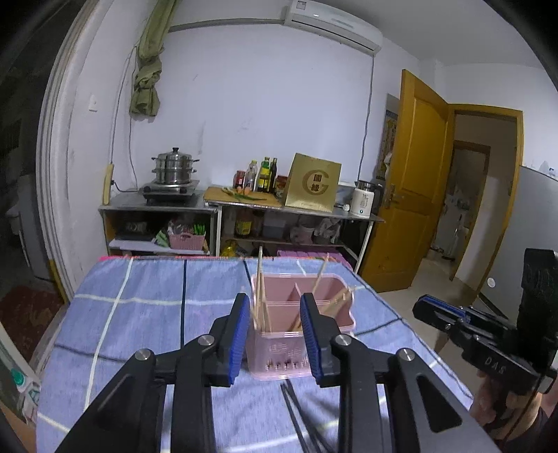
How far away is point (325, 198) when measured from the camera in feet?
4.100

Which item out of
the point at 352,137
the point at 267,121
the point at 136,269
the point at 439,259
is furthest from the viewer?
the point at 439,259

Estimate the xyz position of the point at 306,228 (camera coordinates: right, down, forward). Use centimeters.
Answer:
(23.1, -12.4, 164.6)

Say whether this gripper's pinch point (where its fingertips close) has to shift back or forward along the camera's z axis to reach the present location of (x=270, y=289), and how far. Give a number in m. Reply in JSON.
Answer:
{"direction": "forward", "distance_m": 0.199}

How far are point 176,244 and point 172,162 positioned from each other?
48.7 centimetres

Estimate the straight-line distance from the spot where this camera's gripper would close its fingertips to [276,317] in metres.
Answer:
0.179

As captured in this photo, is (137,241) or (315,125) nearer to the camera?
(137,241)

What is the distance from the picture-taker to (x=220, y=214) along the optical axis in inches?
45.22

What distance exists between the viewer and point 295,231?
5.383ft

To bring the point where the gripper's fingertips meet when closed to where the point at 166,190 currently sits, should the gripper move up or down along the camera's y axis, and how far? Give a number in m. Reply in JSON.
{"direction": "up", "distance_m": 0.334}

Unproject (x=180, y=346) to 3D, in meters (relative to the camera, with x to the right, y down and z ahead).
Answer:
(-0.163, 0.175, 0.308)

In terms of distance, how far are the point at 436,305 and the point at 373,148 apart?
73.62 inches

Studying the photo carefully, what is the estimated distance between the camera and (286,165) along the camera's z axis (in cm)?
155.5

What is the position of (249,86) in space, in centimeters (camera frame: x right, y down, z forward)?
(-19.6, -115.5, 124.8)

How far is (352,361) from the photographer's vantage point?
6.5 cm

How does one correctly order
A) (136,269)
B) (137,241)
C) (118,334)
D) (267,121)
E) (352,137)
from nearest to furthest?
(118,334) → (136,269) → (137,241) → (267,121) → (352,137)

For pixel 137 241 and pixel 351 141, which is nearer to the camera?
pixel 137 241

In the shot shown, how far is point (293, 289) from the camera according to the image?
339 mm

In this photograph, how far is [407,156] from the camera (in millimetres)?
1306

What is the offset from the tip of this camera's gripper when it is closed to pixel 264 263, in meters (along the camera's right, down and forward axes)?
(-0.035, 0.019, 0.472)

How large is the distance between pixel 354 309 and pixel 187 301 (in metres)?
0.385

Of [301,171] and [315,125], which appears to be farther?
[315,125]

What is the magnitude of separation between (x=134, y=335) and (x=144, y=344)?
3.3 centimetres

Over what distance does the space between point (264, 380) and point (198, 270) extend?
1.084 ft

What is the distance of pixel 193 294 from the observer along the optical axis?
44.3 centimetres

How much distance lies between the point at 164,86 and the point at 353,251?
1946mm

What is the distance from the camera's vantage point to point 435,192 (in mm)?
1521
